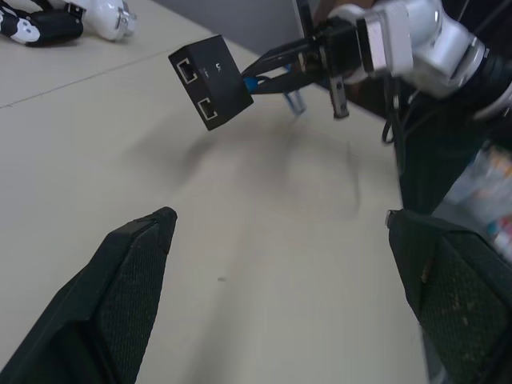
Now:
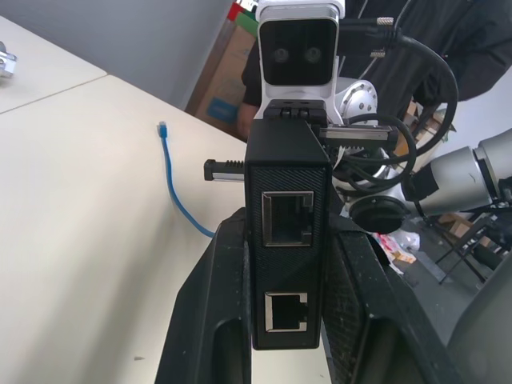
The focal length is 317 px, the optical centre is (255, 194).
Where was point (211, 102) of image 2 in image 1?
hidden
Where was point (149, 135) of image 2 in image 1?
hidden
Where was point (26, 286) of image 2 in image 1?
[133, 207]
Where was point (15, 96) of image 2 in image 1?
[136, 54]
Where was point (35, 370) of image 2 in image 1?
hidden
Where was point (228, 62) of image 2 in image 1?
hidden
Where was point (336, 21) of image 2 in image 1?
out of view
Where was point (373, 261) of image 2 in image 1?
on the gripper
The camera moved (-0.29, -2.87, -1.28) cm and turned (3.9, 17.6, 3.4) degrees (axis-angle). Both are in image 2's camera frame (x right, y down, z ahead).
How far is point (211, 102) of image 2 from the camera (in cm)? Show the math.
Match in image 1: hidden, so can't triangulate
Depth by eye ~ 106.6 cm
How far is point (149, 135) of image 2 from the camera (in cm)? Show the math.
Match in image 1: hidden, so can't triangulate
Depth by eye ~ 45.7 cm
